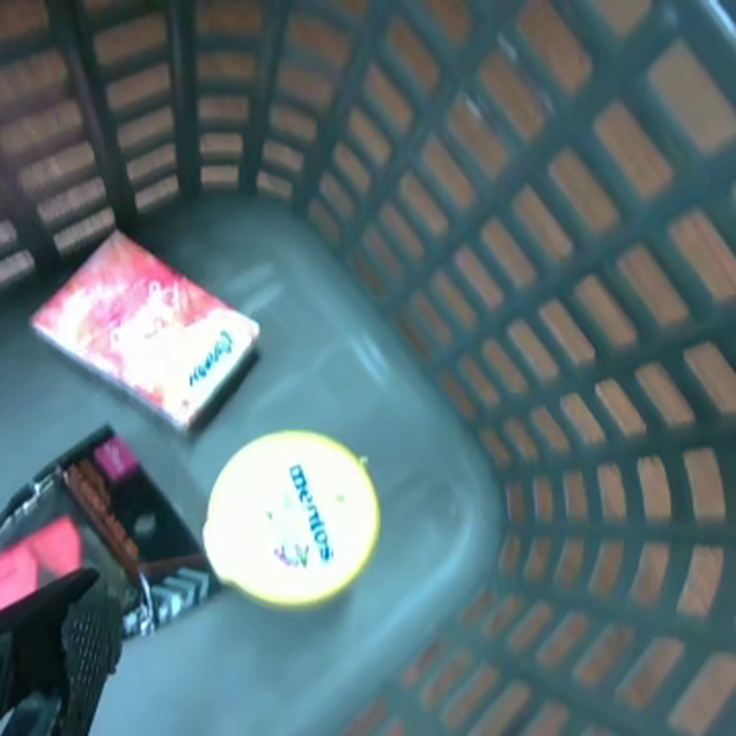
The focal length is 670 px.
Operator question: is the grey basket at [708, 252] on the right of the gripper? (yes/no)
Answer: yes
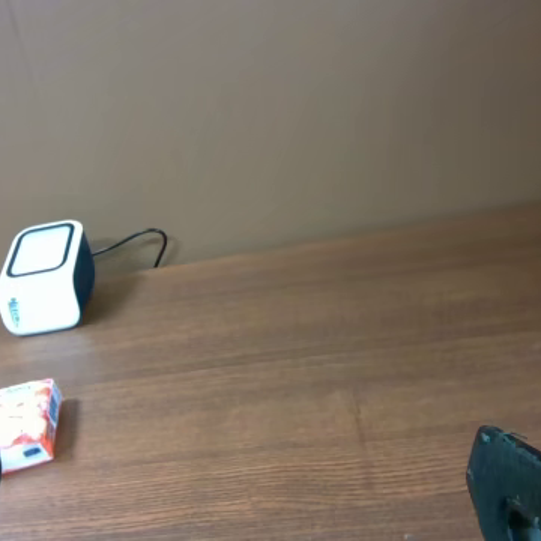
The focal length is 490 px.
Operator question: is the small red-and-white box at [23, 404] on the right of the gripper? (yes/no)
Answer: no
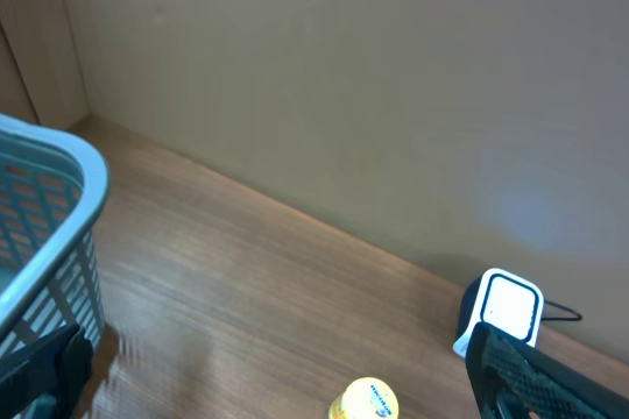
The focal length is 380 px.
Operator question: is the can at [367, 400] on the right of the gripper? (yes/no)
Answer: yes
